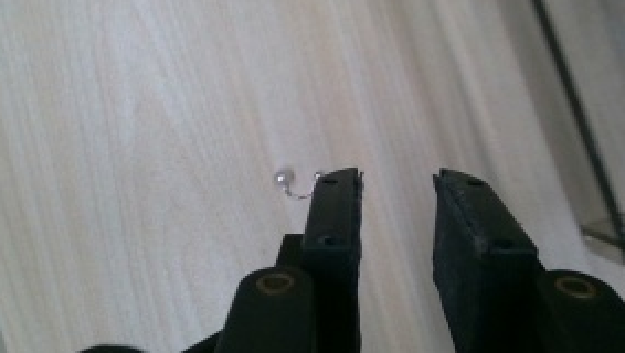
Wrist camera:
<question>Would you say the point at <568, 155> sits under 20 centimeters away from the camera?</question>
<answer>Yes.</answer>
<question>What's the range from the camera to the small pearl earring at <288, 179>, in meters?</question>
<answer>0.164 meters.</answer>
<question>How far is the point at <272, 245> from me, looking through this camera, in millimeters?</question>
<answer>165 millimeters.</answer>
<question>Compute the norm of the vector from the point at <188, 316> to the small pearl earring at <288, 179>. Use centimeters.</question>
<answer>5.8 centimeters.</answer>
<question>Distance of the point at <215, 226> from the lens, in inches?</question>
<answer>6.6 inches.</answer>
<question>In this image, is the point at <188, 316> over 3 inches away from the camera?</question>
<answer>Yes.</answer>
